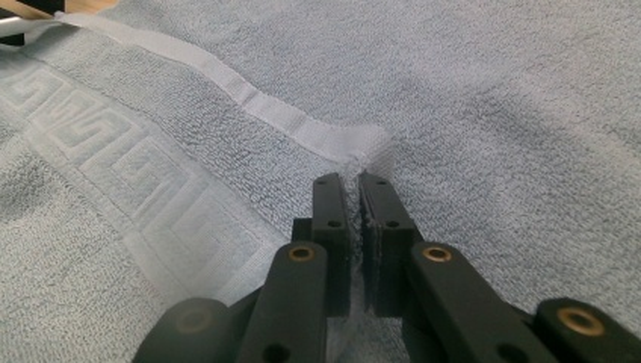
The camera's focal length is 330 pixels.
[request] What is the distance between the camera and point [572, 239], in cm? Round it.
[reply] 12
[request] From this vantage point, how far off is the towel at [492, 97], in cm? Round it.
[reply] 15
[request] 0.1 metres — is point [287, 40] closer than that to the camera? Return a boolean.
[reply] False
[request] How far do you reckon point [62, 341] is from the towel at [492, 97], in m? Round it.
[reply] 0.20
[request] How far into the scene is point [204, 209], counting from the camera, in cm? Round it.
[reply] 15
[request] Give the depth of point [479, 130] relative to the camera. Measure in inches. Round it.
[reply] 6
